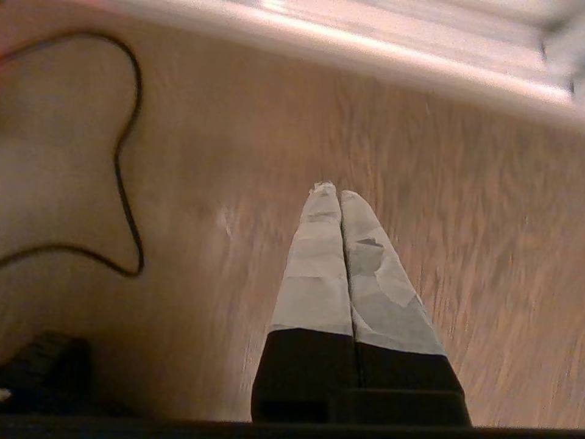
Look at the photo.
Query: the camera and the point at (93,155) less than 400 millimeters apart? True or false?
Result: false
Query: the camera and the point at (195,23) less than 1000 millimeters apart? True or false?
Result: true
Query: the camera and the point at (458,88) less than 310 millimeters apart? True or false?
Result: false
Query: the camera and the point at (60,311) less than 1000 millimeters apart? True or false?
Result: true
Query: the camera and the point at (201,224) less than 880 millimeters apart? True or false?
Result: true
